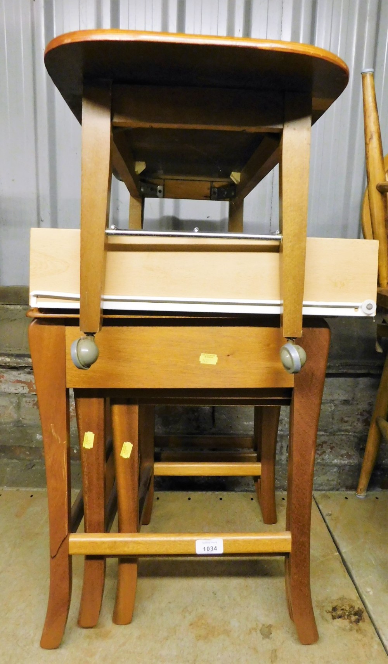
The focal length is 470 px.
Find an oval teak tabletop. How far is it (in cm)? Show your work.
Location: (193, 64)
Edges: (44, 56), (347, 72)
Size in pixels = sqrt((347 - 44)^2 + (72 - 56)^2) = 303 px
Real size ≈ 42.6 cm
Depth = focal length * real size / size in pixels = 470 * 42.6 / 303 = 66.1 cm
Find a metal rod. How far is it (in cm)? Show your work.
Location: (190, 234)
Edges: (105, 231), (280, 237)
Size in pixels = sqrt((280 - 105)^2 + (237 - 231)^2) = 175 px
Real size ≈ 27.7 cm
Depth = focal length * real size / size in pixels = 470 * 27.7 / 175 = 74.4 cm
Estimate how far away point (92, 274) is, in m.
0.719
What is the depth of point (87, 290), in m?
0.721
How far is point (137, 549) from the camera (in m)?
0.871
